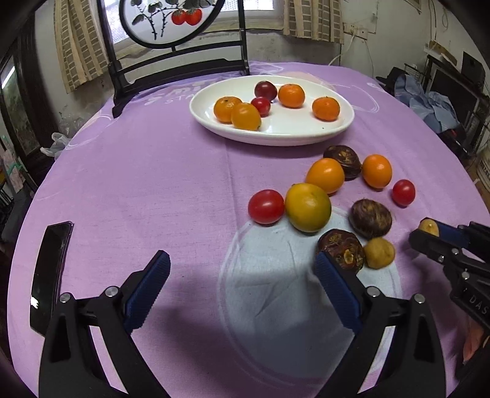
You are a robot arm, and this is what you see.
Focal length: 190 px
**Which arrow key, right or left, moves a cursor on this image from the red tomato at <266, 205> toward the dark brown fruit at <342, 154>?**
right

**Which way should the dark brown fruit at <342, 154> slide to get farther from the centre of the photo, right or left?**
right

